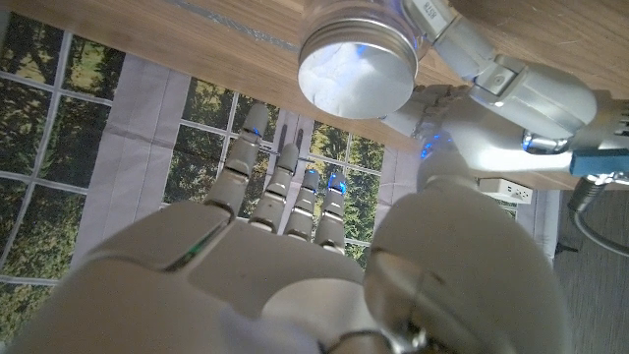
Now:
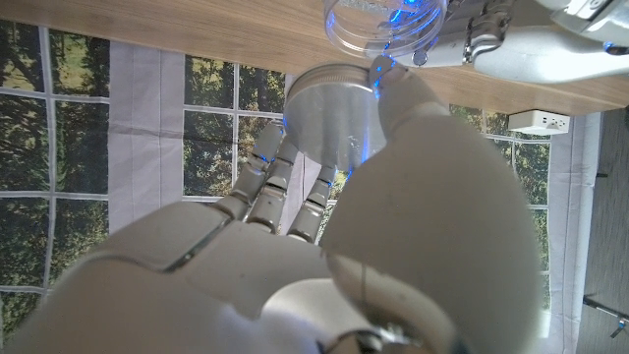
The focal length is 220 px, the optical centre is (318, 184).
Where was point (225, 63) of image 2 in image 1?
[226, 90]
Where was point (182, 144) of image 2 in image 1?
[171, 154]
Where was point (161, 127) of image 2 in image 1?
[155, 135]
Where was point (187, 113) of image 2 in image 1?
[182, 127]
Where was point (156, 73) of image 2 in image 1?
[162, 87]
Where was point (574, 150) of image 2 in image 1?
[537, 221]
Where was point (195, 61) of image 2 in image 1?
[199, 83]
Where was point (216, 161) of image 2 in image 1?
[200, 175]
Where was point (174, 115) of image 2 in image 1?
[169, 127]
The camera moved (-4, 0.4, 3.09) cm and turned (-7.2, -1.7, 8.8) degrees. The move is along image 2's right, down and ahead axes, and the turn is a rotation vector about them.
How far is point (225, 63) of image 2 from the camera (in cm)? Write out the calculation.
Same point in image 1: (226, 90)
Lens distortion: small, but non-square pixels can throw off triangulation
Estimated depth ≈ 51.8 cm
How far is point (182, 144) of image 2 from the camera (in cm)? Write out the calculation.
Same point in image 1: (171, 154)
Lens distortion: small
Corrected for the turn = (171, 154) rotated by (7.2, 1.7, -8.8) degrees = (173, 149)
Shift in x = 173 - 182 = -9 px, too small to triangulate
Estimated depth ≈ 51.4 cm
